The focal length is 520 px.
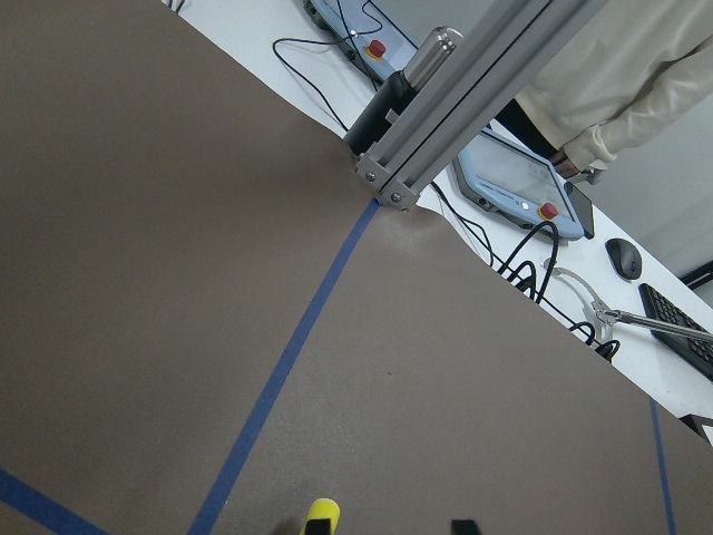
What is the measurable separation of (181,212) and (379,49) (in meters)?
0.682

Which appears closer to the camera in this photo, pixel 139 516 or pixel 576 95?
pixel 139 516

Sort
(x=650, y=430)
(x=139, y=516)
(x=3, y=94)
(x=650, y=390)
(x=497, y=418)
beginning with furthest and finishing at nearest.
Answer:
1. (x=650, y=390)
2. (x=650, y=430)
3. (x=497, y=418)
4. (x=3, y=94)
5. (x=139, y=516)

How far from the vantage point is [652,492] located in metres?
0.490

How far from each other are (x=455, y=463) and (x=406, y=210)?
250mm

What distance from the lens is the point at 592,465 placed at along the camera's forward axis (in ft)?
1.512

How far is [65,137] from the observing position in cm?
33.8

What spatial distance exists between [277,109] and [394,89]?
11.4 centimetres

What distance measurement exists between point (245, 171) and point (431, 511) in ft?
0.943

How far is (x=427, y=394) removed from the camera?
1.295ft

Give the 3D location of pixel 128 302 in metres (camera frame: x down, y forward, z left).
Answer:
(0.019, 0.299, 0.132)

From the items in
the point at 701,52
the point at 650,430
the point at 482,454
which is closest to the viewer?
the point at 482,454

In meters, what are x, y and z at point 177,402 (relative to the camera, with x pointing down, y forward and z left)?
(0.073, 0.282, 0.098)

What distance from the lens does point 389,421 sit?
1.175ft

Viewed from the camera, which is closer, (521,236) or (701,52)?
(521,236)

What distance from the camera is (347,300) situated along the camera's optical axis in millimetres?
402

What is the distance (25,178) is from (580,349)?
53.3 cm

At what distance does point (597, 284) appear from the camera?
95.4cm

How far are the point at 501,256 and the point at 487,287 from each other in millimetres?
290

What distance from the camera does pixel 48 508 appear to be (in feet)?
0.734

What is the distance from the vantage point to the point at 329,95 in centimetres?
80.3

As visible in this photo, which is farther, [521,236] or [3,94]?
[521,236]

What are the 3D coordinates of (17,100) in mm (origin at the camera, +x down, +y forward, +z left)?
(-109, 333, 219)
